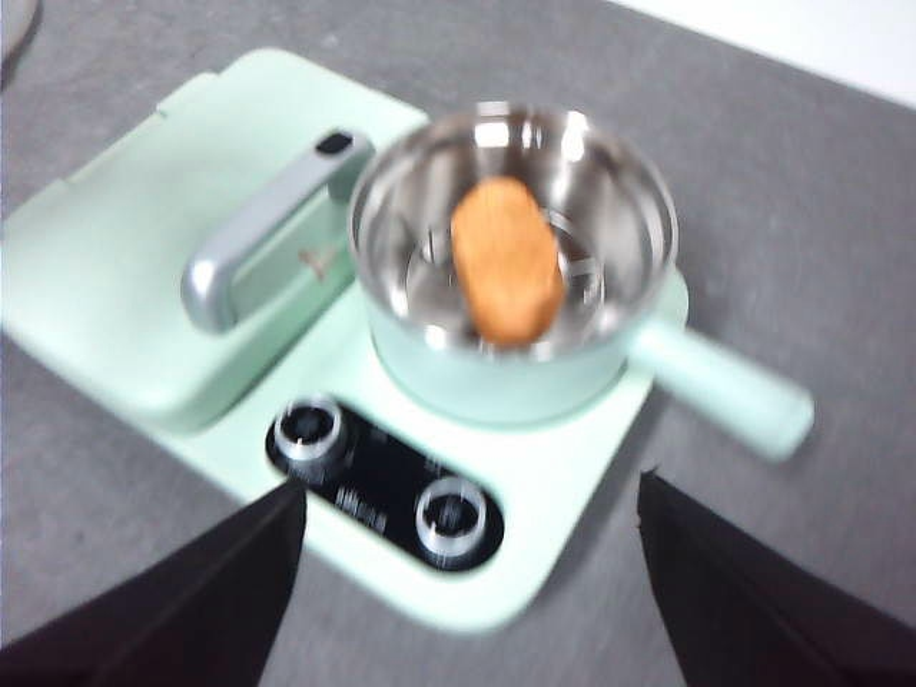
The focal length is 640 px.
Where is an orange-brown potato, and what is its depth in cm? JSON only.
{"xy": [508, 258], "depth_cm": 30.0}
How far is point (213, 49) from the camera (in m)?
0.598
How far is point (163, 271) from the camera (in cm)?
35.2
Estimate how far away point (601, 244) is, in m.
0.341
